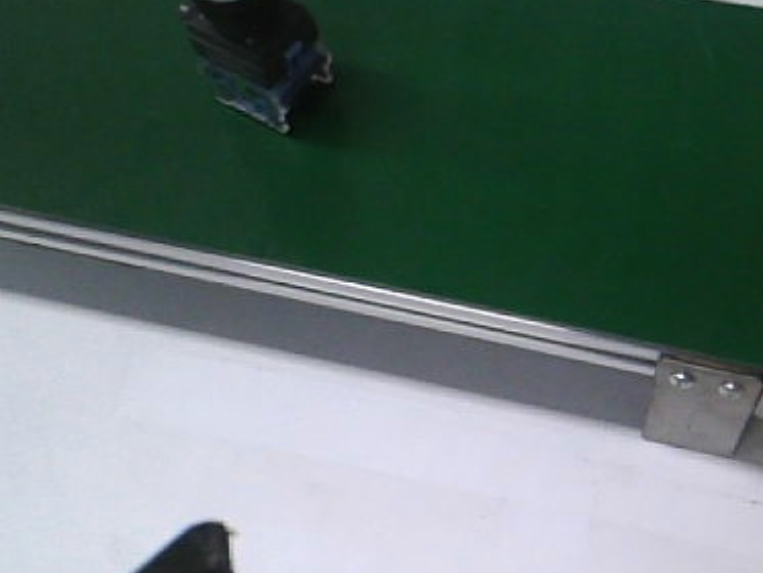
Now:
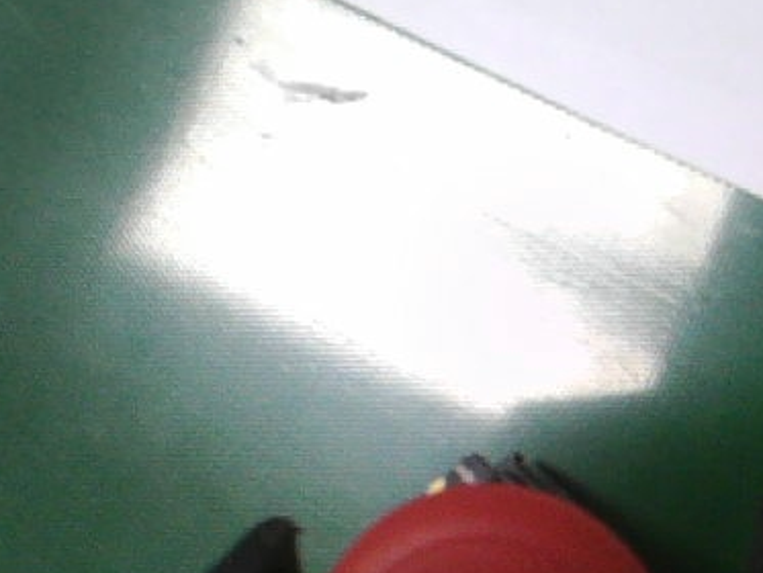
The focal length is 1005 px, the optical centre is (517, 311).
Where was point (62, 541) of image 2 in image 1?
[216, 155]
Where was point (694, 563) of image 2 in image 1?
on the gripper
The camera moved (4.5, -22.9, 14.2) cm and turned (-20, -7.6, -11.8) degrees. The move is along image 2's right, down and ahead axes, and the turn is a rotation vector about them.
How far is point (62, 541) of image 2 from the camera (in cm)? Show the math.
Same point in image 1: (216, 155)
Lens distortion: small
Corrected for the turn = (216, 155) rotated by (20, 7.6, 11.8) degrees = (407, -283)
Disparity in y = -283 - 541 = -824 px
Pixels from centre = -283 - 311 = -594 px
Depth = (focal length · move down - pixels from centre · move ahead) / disparity = (1005 · (-22.9) - (-594) · 14.2) / (-824) = (-23014.5 - (-8434.8)) / (-824) = -14579.7 / (-824) = 17.7 cm
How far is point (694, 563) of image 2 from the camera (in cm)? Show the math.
Same point in image 1: it moves with the camera, so can't triangulate
Depth by eye ≈ 9.7 cm
